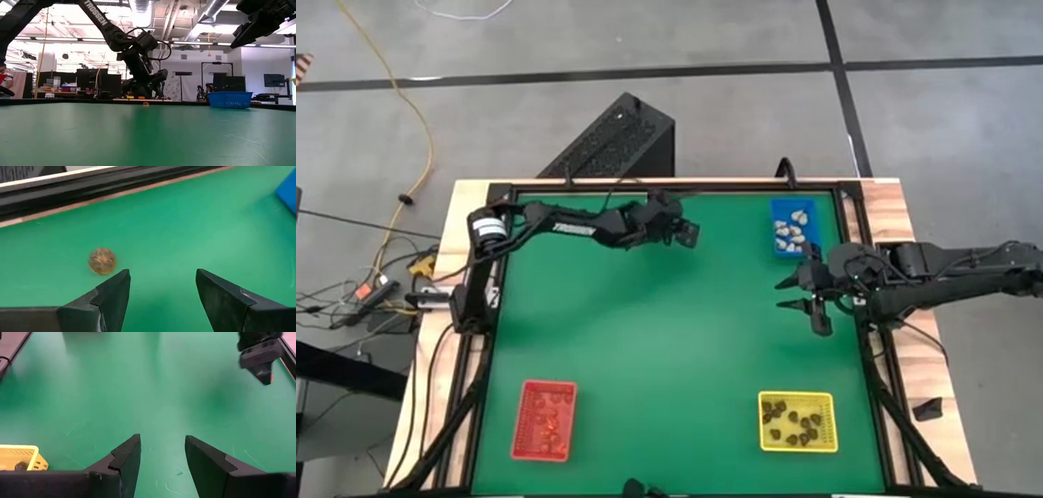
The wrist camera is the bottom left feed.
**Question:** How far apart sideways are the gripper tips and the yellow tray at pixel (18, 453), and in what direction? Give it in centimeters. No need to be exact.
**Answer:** 21 centimeters left

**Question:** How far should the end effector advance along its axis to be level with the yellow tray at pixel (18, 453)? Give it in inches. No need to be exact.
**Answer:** 4 inches

